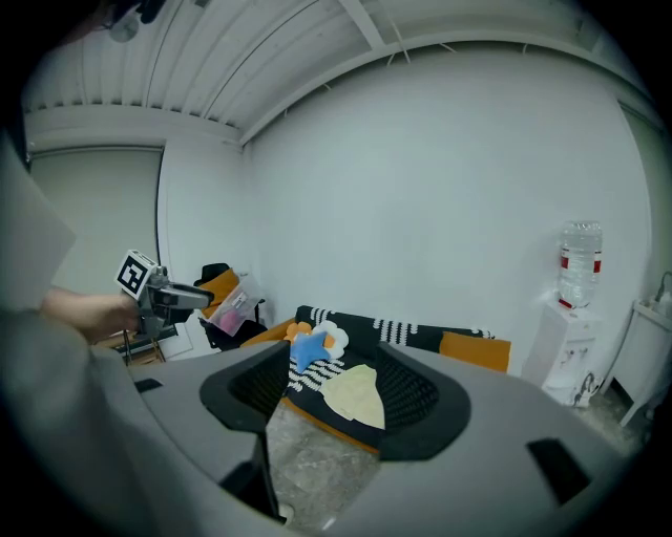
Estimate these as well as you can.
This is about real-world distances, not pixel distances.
Measured point to point, the spot at 419,393 and the spot at 210,146 are 2.73 metres apart.
In the real scene, the spot at 211,258 and the spot at 261,178 are separated by 1.16 metres, point to point.
The estimated depth of the spot at 210,146 from the camera is 1.45 metres.
From where the picture was taken, the spot at 421,198 is about 0.90 metres away.
The vector from the spot at 421,198 to the spot at 350,148 has a length of 0.70 metres.
Of the spot at 419,393 and the spot at 261,178, the one in front from the camera's view is the spot at 419,393.
